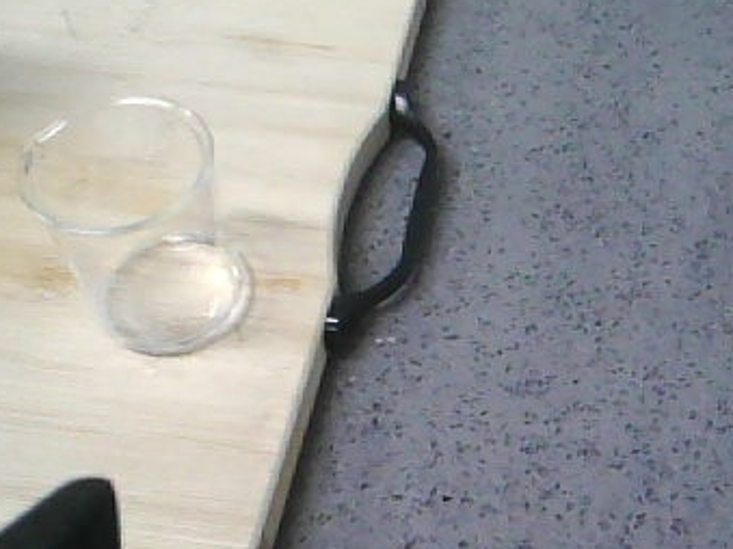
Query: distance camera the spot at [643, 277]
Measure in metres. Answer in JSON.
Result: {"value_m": 0.34}
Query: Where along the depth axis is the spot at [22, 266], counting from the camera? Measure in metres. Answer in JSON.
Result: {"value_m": 0.34}
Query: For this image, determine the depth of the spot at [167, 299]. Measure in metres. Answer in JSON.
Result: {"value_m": 0.31}
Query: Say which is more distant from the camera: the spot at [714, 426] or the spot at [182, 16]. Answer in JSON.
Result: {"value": "spot at [182, 16]"}
